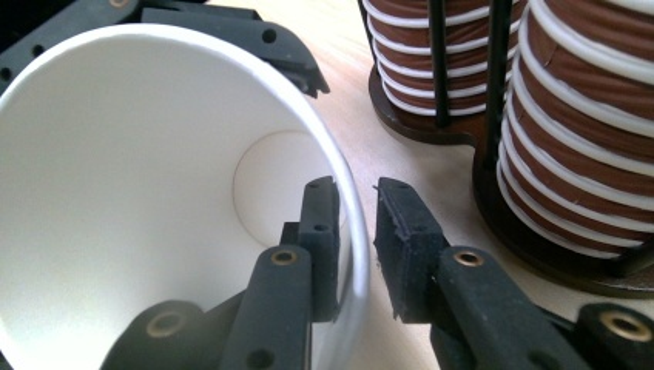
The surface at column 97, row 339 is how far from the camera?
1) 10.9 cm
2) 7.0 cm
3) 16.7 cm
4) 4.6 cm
1) 10.9 cm
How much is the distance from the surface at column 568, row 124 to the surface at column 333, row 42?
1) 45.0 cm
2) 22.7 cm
2) 22.7 cm
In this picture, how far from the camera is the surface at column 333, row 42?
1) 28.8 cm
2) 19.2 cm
1) 28.8 cm
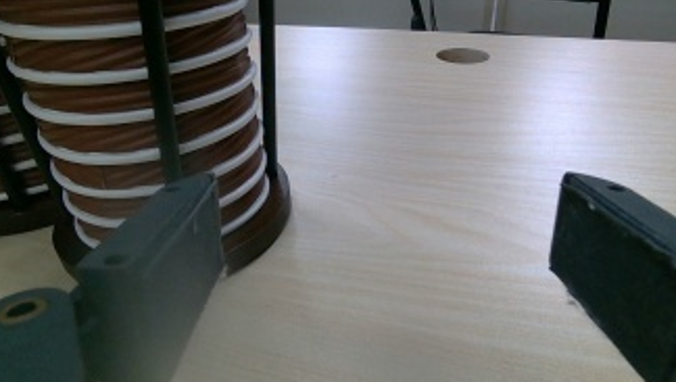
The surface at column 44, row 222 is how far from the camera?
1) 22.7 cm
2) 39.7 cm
1) 22.7 cm
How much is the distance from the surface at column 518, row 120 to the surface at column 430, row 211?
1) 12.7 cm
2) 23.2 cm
1) 12.7 cm
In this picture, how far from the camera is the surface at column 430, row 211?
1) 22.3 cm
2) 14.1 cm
1) 22.3 cm
